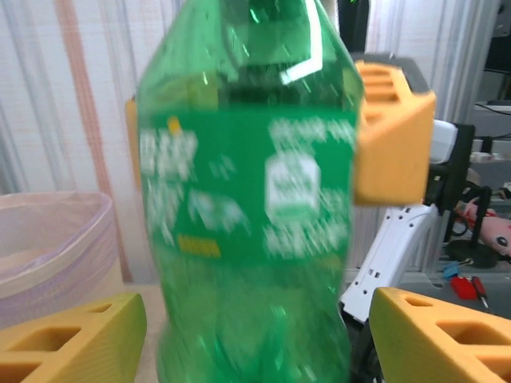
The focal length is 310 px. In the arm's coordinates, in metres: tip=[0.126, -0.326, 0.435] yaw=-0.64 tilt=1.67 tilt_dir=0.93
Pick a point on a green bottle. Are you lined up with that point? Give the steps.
Green bottle: pixel (249, 96)
Spot straight below the gripper: (254, 303)
Gap right in the image ~ 0.002 m
Gap up in the image ~ -0.010 m, ignoring height (the point only appears above the landing spot because of the viewpoint)
Image right, in the arm's axes = (cos(yaw), sin(yaw)) = (cos(-0.64), sin(-0.64)) = (0.802, -0.597)
Image up, in the arm's axes = (-sin(yaw), cos(yaw)) = (0.597, 0.802)
Move = gap right * image right + gap up * image up = 0.002 * (0.802, -0.597) + (-0.010) * (0.597, 0.802) = (-0.004, -0.009) m
New position = tip + move = (0.126, -0.326) + (-0.004, -0.009) = (0.122, -0.335) m
Length of the move = sqrt((-0.004)**2 + (-0.009)**2) = 0.010 m
Lined up (within 0.02 m)? 0.010 < 0.02, so yes
